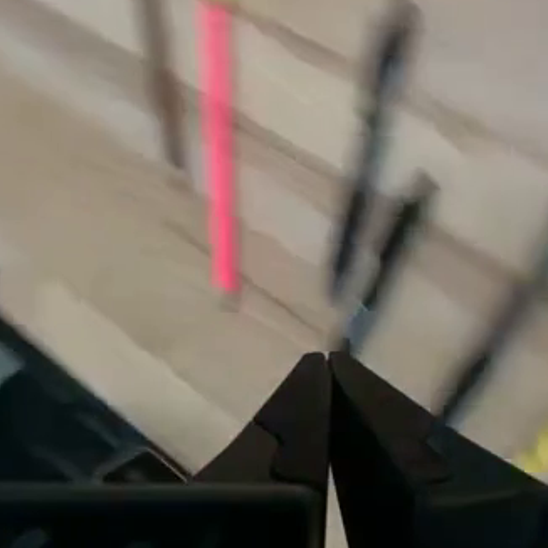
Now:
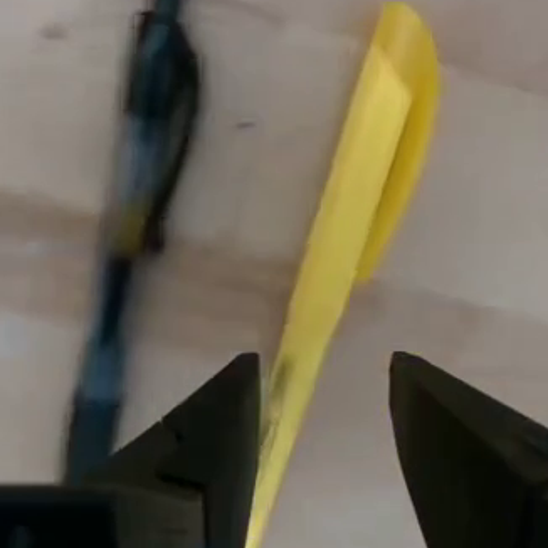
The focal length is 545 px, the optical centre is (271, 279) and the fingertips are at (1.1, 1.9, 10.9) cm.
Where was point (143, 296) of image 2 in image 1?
[527, 318]
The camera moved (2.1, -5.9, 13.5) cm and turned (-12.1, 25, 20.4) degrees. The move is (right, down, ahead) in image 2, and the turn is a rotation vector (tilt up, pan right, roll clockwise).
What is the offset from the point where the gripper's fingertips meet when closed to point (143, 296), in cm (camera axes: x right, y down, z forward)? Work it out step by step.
Same point in image 1: (527, 318)
Lens distortion: small
Corrected for the turn = (527, 318) rotated by (12.1, -25, -20.4) degrees = (257, 160)
Parallax in y = 160 - 296 = -136 px
Pixels from centre = 160 - 279 = -119 px
Depth = (focal length * move down - pixels from centre * move ahead) / parallax = (545 * (-5.9) - (-119) * 13.5) / (-136) = (-3215.5 - (-1606.5)) / (-136) = -1609 / (-136) = 11.8 cm
Right of the camera = (x - centre x) * depth / focal length = (143 - 271) * 11.8 / 545 = -2.8 cm
Down from the camera = (y - centre y) * depth / focal length = (296 - 279) * 11.8 / 545 = 0.4 cm
From the fingertips = (right, down, depth) - fingertips = (-2.8, 0.4, 11.8) - (1.1, 1.9, 10.9) = (-3.9, -1.5, 0.9) cm
Is that point where the fingertips would close? maybe
